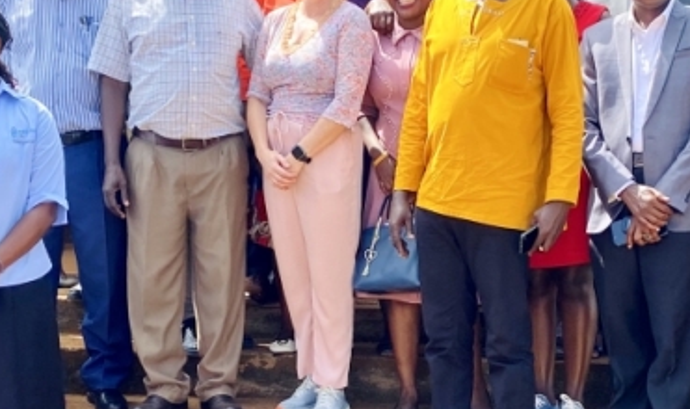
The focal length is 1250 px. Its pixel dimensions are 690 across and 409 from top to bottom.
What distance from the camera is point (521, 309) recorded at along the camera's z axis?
408 cm

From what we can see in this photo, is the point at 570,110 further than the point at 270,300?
No

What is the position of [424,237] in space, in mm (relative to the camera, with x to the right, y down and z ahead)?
(265, 109, 4165)

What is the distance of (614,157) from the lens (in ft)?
13.5

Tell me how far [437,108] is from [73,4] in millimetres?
1516

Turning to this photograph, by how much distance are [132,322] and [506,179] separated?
58.7 inches

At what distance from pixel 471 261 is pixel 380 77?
2.77 ft

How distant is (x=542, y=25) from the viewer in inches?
159

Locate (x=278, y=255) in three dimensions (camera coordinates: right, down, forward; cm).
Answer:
(-24, 19, 458)

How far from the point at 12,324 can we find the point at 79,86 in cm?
120

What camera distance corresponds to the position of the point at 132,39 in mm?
4589

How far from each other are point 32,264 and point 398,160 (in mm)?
1274

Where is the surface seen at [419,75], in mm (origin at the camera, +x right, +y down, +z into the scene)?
(250, -431, 4253)

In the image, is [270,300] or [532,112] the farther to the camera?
[270,300]

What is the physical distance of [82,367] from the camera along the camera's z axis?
4789 millimetres

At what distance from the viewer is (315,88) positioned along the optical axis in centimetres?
447

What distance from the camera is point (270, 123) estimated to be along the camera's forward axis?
4.55 meters

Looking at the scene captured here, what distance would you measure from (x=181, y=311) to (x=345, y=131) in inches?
35.2

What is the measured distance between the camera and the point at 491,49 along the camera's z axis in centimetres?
403

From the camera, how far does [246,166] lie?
464 centimetres
